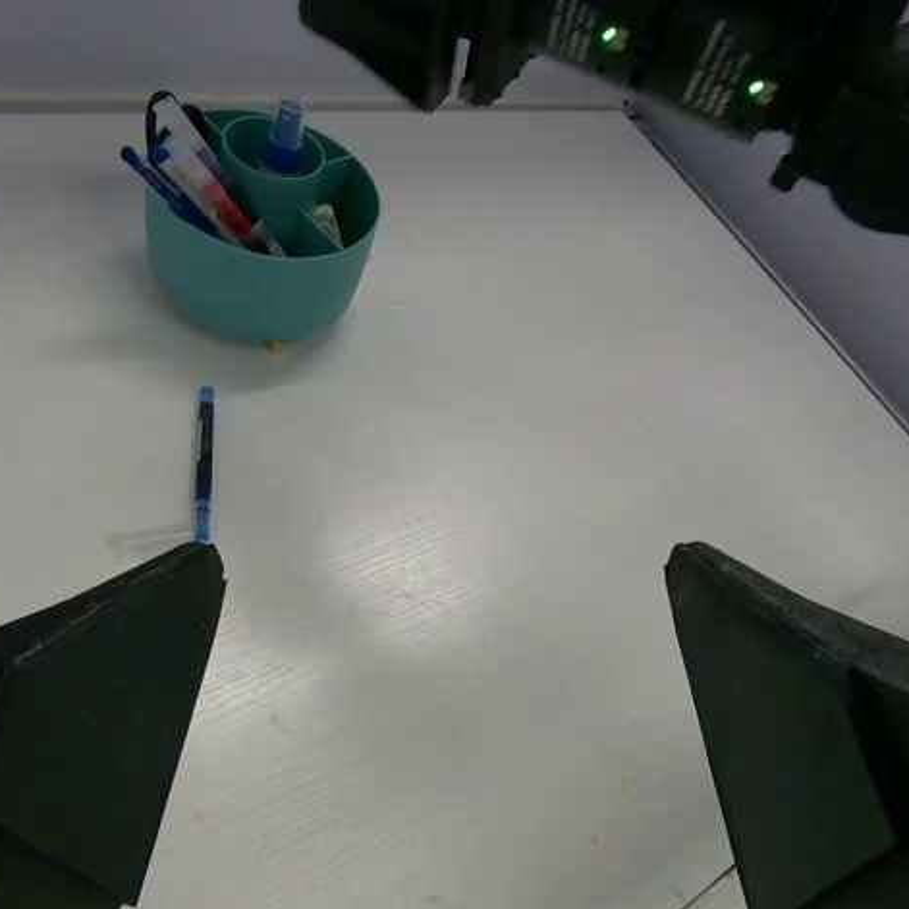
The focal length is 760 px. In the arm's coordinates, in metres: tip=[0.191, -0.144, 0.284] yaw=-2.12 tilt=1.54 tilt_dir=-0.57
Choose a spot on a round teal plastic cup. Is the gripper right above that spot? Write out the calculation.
Round teal plastic cup: at (249, 298)
Where the gripper would land: (270, 838)
Gap right in the image ≈ -0.064 m
Gap up in the image ≈ 0.293 m
Image right, in the arm's axes = (cos(yaw), sin(yaw)) = (cos(-2.12), sin(-2.12)) = (-0.522, -0.853)
Image up, in the arm's axes = (-sin(yaw), cos(yaw)) = (0.853, -0.522)
Move = gap right × image right + gap up × image up = -0.064 × (-0.522, -0.853) + 0.293 × (0.853, -0.522) = (0.283, -0.098) m
Goal = tip + move = (0.191, -0.144) + (0.283, -0.098) = (0.474, -0.242) m
Distance to move = √(0.283² + (-0.098)²) = 0.299 m
Lined up (within 0.02 m)? 0.299 ≥ 0.02, so no
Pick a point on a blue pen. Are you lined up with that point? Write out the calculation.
Blue pen: at (178, 201)
Where the gripper would land: (270, 838)
Gap right in the image ≈ -0.112 m
Gap up in the image ≈ 0.308 m
Image right, in the arm's axes = (cos(yaw), sin(yaw)) = (cos(-2.12), sin(-2.12)) = (-0.522, -0.853)
Image up, in the arm's axes = (-sin(yaw), cos(yaw)) = (0.853, -0.522)
Move = gap right × image right + gap up × image up = -0.112 × (-0.522, -0.853) + 0.308 × (0.853, -0.522) = (0.321, -0.065) m
Goal = tip + move = (0.191, -0.144) + (0.321, -0.065) = (0.512, -0.209) m
Distance to move = √(0.321² + (-0.065)²) = 0.328 m
Lined up (within 0.02 m)? 0.328 ≥ 0.02, so no
